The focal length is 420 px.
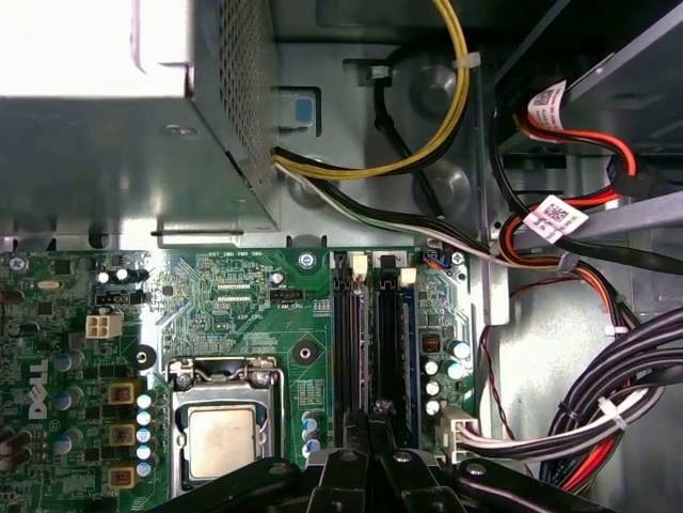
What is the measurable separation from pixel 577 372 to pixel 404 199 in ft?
0.429

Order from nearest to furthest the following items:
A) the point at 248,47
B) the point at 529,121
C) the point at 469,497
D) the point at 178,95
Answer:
1. the point at 178,95
2. the point at 469,497
3. the point at 248,47
4. the point at 529,121

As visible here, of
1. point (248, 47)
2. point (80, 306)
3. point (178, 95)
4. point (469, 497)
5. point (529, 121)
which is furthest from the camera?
point (80, 306)

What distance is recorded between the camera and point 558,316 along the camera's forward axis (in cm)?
22.4

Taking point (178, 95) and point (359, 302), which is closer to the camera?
point (178, 95)

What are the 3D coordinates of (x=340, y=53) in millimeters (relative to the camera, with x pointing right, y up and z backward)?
(0, 109, -220)

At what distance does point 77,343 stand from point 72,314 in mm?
14

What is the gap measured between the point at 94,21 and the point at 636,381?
0.187 metres

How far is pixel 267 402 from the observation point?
192 mm

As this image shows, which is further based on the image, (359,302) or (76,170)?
(359,302)

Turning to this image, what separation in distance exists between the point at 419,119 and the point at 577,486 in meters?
0.176

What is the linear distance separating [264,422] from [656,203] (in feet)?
0.550

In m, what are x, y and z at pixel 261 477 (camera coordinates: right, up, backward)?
(-0.017, -0.048, -0.093)

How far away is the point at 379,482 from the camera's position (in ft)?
0.347

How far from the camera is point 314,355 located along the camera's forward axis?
199 millimetres

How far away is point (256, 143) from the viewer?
131 mm

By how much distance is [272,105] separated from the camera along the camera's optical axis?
18.5cm

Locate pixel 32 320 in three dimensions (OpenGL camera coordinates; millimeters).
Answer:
(-141, -26, -192)

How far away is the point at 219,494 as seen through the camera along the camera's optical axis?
86 millimetres

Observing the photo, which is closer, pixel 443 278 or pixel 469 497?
pixel 469 497

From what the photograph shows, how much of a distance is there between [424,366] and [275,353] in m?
0.069

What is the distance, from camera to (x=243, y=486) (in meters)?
0.089

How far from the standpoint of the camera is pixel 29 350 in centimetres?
19.1
